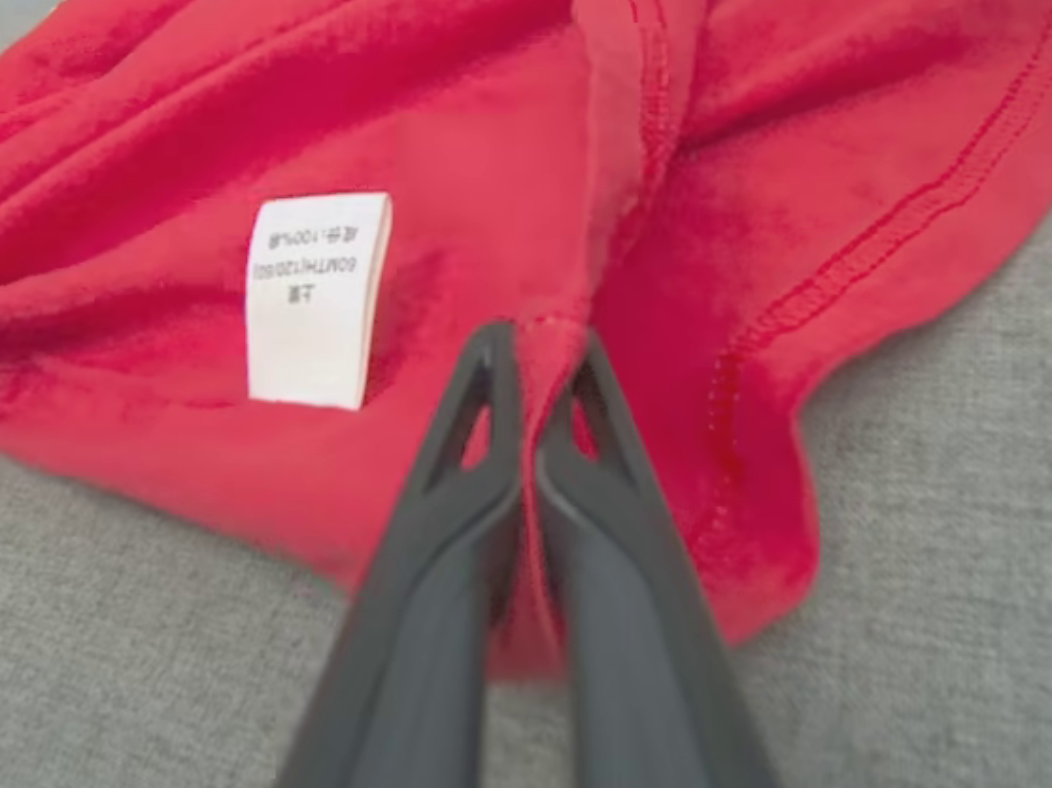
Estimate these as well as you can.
Input: What is the Euclidean distance between the garment at pixel column 697, row 53 and the label at pixel column 320, row 239? (Unit: inches)
Output: 3.3
Input: How far away does the garment sit from the point where this was shot? (Unit: inches)
Output: 7.3
Input: What length does the label have? (Unit: inches)
Output: 1.4
Input: If I'm looking through this camera, how far away is the label? (Unit: inches)
Output: 6.4
